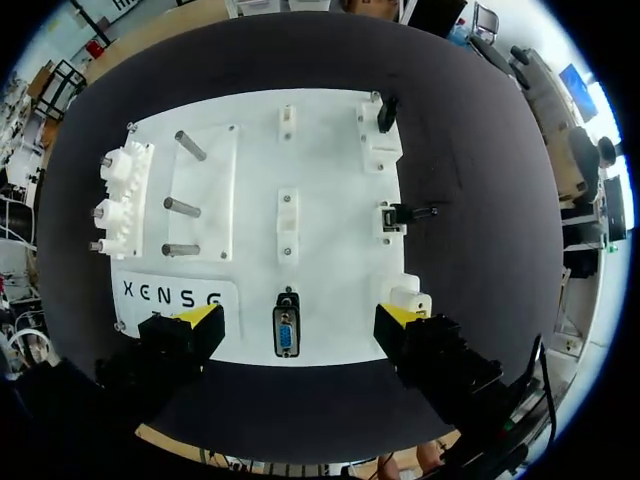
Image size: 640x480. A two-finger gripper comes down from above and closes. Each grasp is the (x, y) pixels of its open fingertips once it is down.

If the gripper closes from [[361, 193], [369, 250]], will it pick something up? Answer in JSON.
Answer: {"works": false, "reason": "misses"}

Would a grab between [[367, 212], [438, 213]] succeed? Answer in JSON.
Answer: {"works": true}

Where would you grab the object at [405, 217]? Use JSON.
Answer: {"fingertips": [[404, 256], [405, 177]]}

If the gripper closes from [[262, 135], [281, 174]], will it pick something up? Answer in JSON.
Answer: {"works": false, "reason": "misses"}

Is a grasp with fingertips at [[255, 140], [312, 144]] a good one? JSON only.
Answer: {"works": false, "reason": "misses"}

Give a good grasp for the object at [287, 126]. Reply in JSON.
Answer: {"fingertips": [[268, 123], [308, 122]]}

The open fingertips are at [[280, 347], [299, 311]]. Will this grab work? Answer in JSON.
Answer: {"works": false, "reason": "finger_hits_object"}

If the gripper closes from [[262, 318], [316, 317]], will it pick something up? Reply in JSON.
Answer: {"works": true}

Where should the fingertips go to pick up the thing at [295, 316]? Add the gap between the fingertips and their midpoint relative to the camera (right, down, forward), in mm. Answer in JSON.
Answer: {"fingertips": [[263, 316], [315, 317]], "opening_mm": 38, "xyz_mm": [-14, 60, 143]}

